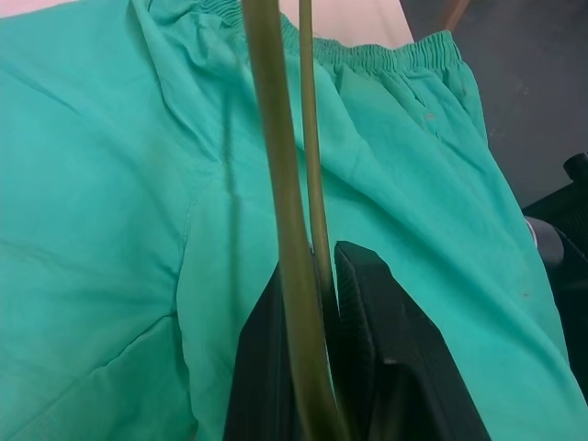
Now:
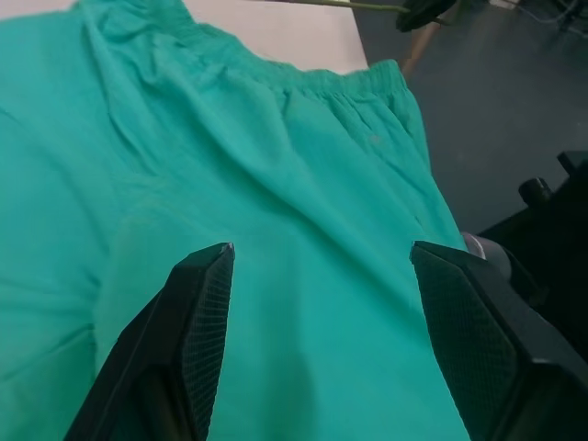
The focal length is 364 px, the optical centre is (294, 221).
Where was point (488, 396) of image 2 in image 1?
on the gripper
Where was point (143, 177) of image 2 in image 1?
[204, 163]
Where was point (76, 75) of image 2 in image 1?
[128, 61]
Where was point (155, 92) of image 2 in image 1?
[207, 75]
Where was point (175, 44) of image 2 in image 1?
[221, 24]
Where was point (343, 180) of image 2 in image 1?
[404, 161]
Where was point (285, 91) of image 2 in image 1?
[335, 69]
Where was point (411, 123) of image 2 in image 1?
[467, 99]
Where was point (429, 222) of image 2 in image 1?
[492, 203]
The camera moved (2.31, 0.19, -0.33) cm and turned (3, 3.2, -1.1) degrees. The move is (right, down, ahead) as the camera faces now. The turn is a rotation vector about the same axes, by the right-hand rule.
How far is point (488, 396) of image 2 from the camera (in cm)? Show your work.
In image 1: it moves with the camera, so can't triangulate
Estimated depth ~ 6.6 cm
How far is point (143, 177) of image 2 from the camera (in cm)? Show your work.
In image 1: (204, 163)
Lens distortion: small
Without the rotation = (204, 163) rotated by (-3, -3.2, 1.1) degrees = (184, 180)
Disparity in x = 184 - 143 = 41 px
Pixels from centre = 184 - 294 = -110 px
Depth = (focal length * move right - pixels from centre * move ahead) / disparity = (364 * 2.31 - (-110) * (-0.33)) / 41 = (840.84 - 36.3) / 41 = 804.54 / 41 = 19.6 cm
